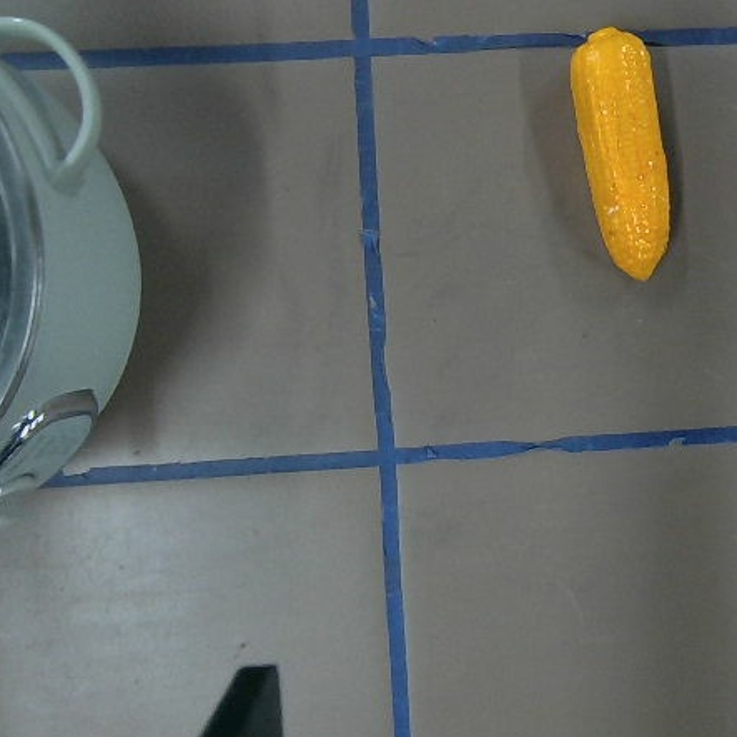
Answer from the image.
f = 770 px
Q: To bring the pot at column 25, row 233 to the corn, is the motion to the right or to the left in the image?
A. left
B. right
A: B.
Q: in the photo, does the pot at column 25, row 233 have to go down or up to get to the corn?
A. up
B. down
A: A.
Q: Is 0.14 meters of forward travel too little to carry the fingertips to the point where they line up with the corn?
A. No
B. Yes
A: B.
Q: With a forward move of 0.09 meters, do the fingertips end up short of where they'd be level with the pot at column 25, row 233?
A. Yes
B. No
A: A.
